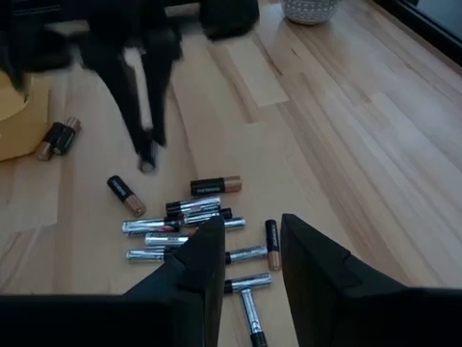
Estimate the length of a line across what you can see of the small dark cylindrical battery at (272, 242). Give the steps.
Real span ≈ 4.3 cm
Edge pixels: (270, 219), (275, 270)
Span in the image = √((275 − 270)² + (270 − 219)²) = 51 px
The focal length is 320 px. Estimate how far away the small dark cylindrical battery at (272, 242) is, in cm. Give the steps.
Distance from the camera = focal length × real span ÷ span in the image = 320 × 4.3 ÷ 51 = 27.0 cm
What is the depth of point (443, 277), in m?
0.25
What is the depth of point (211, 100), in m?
0.39
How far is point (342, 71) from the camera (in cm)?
42.1
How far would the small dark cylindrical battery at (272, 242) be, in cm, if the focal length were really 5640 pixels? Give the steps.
Distance from the camera = focal length × real span ÷ span in the image = 5640 × 4.3 ÷ 51 = 475.5 cm
